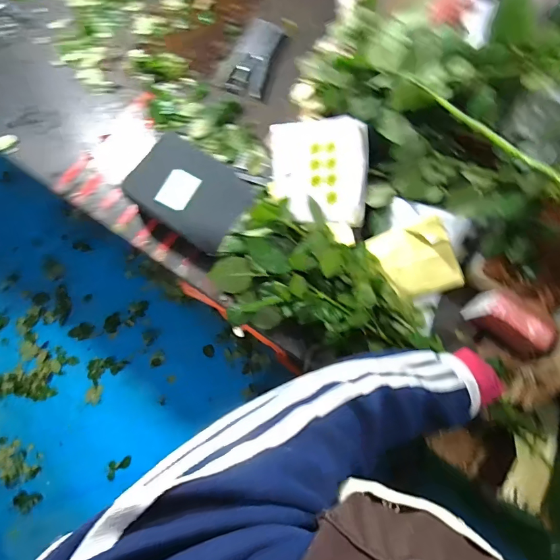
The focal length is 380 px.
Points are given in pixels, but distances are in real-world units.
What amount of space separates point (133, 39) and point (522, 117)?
2.638 feet

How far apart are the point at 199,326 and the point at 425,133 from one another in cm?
109.0

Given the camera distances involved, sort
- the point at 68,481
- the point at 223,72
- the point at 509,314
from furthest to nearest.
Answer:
the point at 68,481, the point at 223,72, the point at 509,314

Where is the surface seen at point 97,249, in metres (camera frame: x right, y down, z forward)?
(-0.757, -0.127, 1.594)

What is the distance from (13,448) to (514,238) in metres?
1.662

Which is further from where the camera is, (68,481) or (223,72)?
(68,481)

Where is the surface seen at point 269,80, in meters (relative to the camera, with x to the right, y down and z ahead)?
(-0.022, -0.409, 0.789)

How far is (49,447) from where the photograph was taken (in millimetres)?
1368

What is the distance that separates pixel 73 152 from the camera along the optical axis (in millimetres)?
799

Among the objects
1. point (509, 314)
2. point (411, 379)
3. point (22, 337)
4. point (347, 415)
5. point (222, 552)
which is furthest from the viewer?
point (22, 337)

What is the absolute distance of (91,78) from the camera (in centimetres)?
83.6

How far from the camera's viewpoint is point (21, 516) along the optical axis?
130.8 centimetres

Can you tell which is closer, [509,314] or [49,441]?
[509,314]

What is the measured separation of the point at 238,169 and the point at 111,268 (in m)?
1.039

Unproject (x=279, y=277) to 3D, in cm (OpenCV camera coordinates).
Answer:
(-0.1, -0.4, 62.6)

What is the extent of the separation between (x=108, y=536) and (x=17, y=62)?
3.451ft

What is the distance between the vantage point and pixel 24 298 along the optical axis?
1.536m

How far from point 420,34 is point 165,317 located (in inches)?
48.29

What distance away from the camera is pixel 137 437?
4.705ft

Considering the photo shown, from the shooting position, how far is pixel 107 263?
5.128 ft

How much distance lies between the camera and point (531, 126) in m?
0.615

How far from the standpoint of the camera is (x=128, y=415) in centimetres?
144.0
